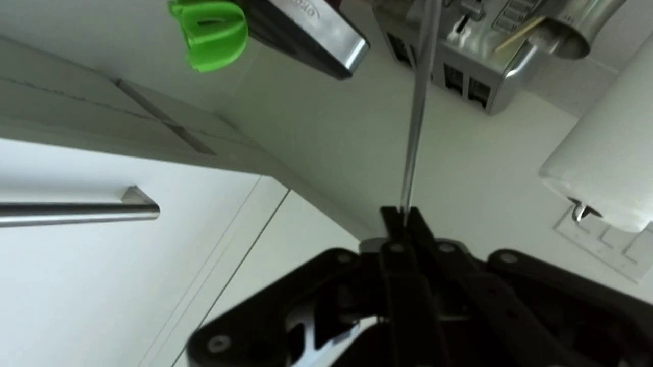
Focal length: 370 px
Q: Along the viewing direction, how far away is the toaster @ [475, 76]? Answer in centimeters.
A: That's 56.3 centimeters.
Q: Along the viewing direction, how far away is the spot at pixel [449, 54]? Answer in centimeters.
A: That's 54.3 centimeters.
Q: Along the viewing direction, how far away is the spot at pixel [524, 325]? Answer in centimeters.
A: That's 8.1 centimeters.
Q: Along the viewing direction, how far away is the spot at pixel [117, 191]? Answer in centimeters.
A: That's 33.0 centimeters.
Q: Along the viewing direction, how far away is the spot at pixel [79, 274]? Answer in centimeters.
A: That's 35.4 centimeters.
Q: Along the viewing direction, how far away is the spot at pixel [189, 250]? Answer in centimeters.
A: That's 48.4 centimeters.
